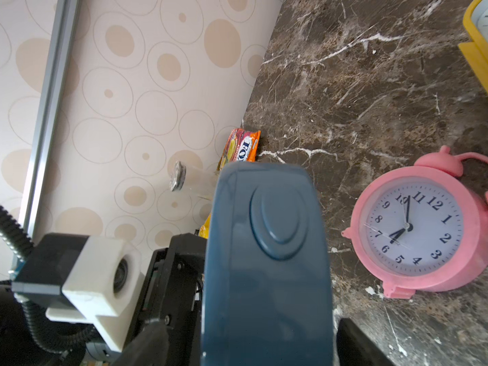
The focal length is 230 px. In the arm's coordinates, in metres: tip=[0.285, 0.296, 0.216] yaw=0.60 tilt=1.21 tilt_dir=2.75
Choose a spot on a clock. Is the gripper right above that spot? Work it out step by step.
Clock: pixel (420, 232)
Going straight down, the gripper lands at: (444, 324)
Gap right in the image: about 0.011 m, ignoring height (the point only appears left of the landing spot because of the viewpoint)
Gap up in the image: about 0.071 m
Image right, in the arm's axes = (cos(yaw), sin(yaw)) = (cos(0.60), sin(0.60)) = (0.825, 0.565)
Image up, in the arm's axes = (-sin(yaw), cos(yaw)) = (-0.565, 0.825)
Move = gap right * image right + gap up * image up = 0.011 * (0.825, 0.565) + 0.071 * (-0.565, 0.825) = (-0.031, 0.065) m
Goal = tip + move = (0.285, 0.296) + (-0.031, 0.065) = (0.254, 0.361) m
Length of the move = sqrt((-0.031)^2 + 0.065^2) = 0.072 m
Lined up (within 0.02 m)? 0.072 >= 0.02, so no
